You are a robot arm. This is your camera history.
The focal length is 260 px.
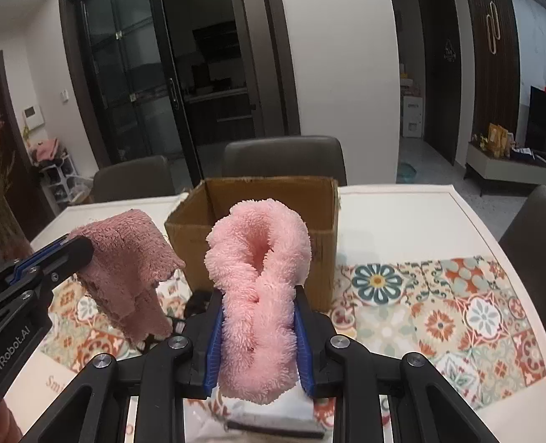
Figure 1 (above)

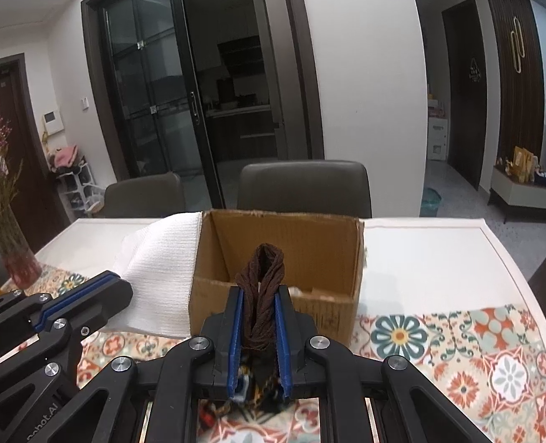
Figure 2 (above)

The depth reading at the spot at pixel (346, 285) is 38.5cm.
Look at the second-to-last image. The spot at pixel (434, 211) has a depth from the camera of 53.8cm.
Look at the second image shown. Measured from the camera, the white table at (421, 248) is 48.2cm away.
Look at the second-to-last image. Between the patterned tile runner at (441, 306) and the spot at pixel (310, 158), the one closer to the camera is the patterned tile runner at (441, 306).
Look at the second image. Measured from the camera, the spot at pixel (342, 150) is 134.0cm away.
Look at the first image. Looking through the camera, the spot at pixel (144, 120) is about 157.3cm away.
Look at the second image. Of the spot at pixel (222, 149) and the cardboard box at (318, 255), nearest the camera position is the cardboard box at (318, 255).
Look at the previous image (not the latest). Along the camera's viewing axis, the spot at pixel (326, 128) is 138.5cm out.
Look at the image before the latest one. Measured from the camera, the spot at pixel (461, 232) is 46.4cm away.
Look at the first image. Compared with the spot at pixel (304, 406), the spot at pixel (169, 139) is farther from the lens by 140.7cm.
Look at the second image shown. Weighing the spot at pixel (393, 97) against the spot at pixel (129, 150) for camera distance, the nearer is the spot at pixel (393, 97).
